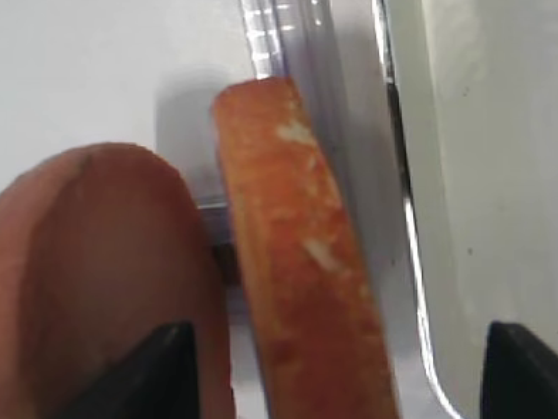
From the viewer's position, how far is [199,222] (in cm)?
17.8

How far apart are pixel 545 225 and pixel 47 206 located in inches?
4.85

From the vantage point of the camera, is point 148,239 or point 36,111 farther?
point 36,111

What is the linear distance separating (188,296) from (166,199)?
0.075 feet

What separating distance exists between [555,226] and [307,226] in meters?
0.104

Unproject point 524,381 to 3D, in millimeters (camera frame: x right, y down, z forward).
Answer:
(34, 24, 95)

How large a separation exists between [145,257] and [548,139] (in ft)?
0.334

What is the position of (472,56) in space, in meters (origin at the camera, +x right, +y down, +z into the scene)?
(0.047, -0.038, 0.166)

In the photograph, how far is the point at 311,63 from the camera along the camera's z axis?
0.567 ft

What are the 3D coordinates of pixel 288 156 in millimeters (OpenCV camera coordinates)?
(2, -8, 107)

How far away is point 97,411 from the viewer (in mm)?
89

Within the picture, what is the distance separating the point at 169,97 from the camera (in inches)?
7.19

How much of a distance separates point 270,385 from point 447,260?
0.337ft

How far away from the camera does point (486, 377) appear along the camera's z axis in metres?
0.114

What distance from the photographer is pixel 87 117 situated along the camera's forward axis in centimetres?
18.8

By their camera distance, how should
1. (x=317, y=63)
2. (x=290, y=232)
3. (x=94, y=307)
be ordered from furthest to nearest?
(x=317, y=63) > (x=94, y=307) > (x=290, y=232)

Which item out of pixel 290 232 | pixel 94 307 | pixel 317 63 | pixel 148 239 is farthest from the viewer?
pixel 317 63

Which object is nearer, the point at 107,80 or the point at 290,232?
the point at 290,232

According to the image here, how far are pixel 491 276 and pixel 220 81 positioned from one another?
0.089 m

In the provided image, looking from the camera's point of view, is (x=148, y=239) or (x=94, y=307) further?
(x=148, y=239)

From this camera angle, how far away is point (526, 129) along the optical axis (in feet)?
0.559

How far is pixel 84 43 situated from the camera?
181 mm

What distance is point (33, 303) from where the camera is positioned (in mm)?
109
